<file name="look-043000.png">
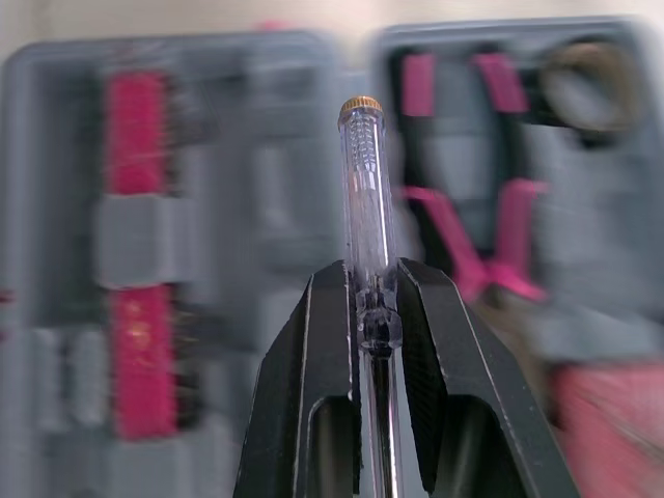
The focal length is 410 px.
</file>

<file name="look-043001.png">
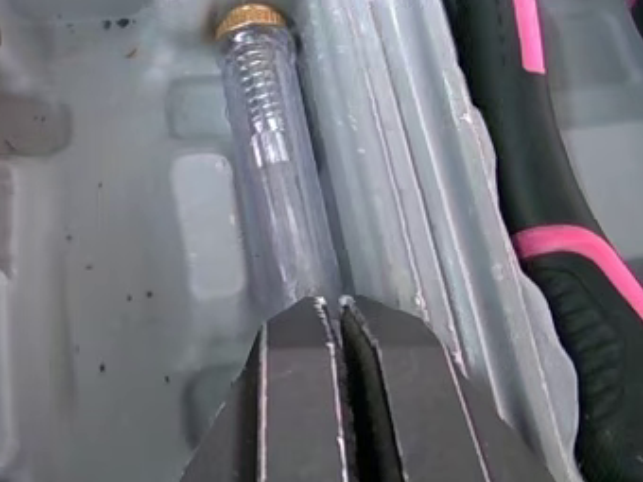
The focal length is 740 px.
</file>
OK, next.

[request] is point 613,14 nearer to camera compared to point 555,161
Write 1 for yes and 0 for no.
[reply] 0
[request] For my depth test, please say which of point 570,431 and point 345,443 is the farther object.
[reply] point 570,431
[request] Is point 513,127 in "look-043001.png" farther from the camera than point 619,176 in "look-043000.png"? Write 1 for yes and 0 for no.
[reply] 0
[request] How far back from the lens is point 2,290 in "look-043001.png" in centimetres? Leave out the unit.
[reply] 9.6
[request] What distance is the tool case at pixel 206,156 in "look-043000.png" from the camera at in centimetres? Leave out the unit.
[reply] 14.2
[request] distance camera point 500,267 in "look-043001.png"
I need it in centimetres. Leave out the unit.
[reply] 9.9
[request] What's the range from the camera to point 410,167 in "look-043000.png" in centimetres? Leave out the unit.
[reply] 14.5
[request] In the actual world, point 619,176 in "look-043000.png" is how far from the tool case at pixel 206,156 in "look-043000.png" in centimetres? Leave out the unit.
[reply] 15.4
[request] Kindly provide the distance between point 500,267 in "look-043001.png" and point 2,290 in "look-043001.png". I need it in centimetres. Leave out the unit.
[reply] 6.6
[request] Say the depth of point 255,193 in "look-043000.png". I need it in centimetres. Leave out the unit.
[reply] 14.5
